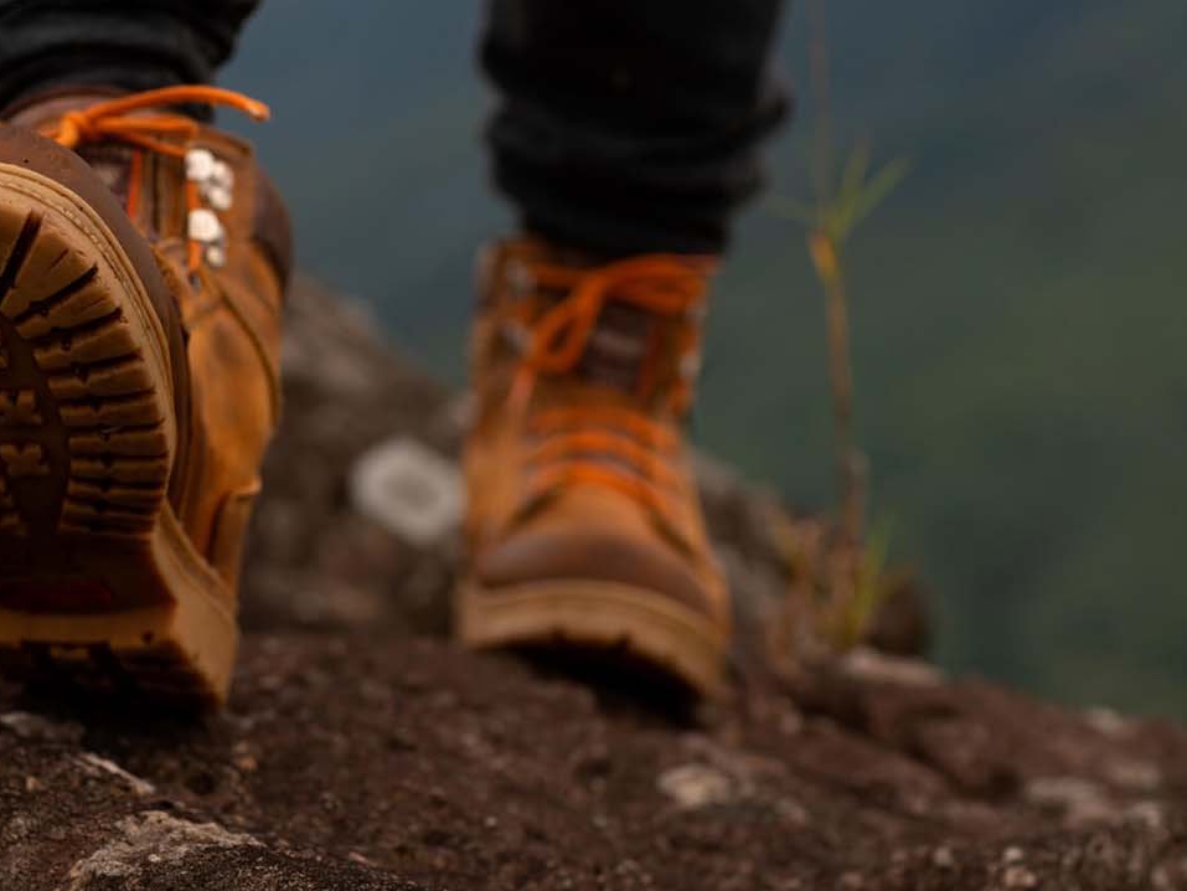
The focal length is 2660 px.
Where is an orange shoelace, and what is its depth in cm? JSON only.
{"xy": [661, 371], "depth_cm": 126.4}
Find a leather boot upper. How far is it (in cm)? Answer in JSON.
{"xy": [202, 277], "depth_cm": 88.0}
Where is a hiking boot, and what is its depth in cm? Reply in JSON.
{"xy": [68, 382], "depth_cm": 77.0}
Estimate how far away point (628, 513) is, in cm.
119.7
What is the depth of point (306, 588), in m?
1.72
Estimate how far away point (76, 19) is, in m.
0.89
